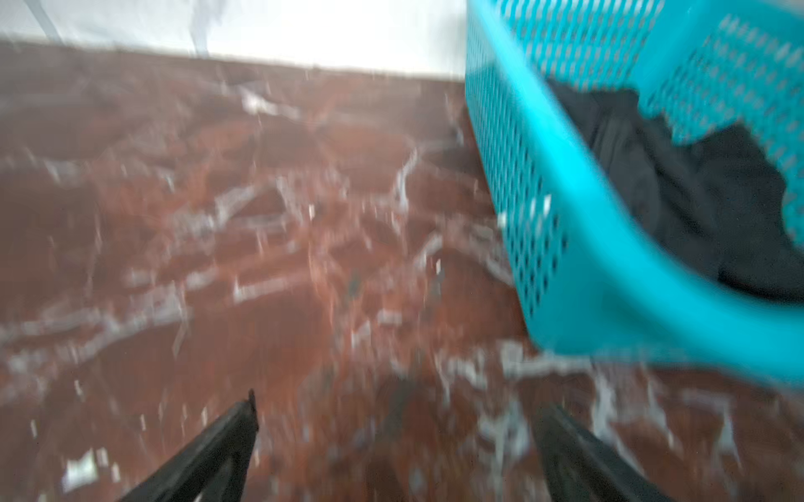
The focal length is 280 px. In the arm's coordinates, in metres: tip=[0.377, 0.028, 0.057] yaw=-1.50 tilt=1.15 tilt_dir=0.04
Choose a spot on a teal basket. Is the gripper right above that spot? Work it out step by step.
Teal basket: at (579, 307)
Where the gripper would land: (383, 438)
Offset right in the picture ≈ 0.074 m
Offset up in the picture ≈ 0.032 m
Picture right, in the arm's axes = (cos(yaw), sin(yaw)) = (cos(-1.50), sin(-1.50)) = (0.071, -0.997)
Picture up, in the arm's axes = (-sin(yaw), cos(yaw)) = (0.997, 0.071)
Move = offset right × picture right + offset up × picture up = 0.074 × (0.071, -0.997) + 0.032 × (0.997, 0.071) = (0.037, -0.072) m
Goal = tip + move = (0.377, 0.028) + (0.037, -0.072) = (0.414, -0.044) m
Distance to move = √(0.037² + (-0.072)²) = 0.081 m
Lined up (within 0.02 m)? 0.081 ≥ 0.02, so no
